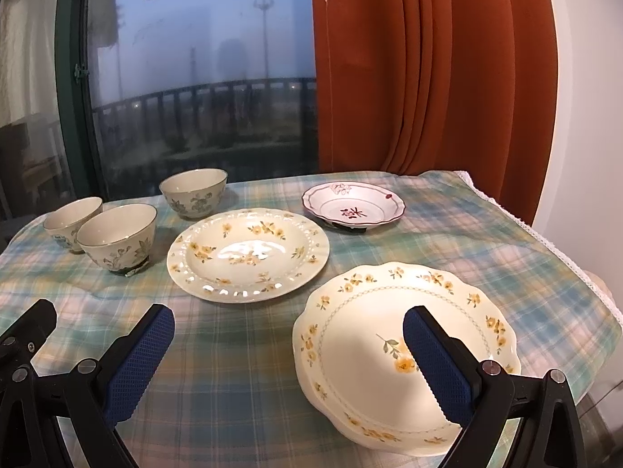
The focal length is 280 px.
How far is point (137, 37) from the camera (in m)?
0.546
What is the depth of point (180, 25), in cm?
55.6
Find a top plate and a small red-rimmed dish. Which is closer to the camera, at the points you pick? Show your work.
Top plate: pixel (243, 256), depth ≈ 37.0 cm
Small red-rimmed dish: pixel (356, 205), depth ≈ 49.5 cm
Compare the depths: 37.0 < 49.5
Closer: top plate
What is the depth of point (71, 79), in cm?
50.2
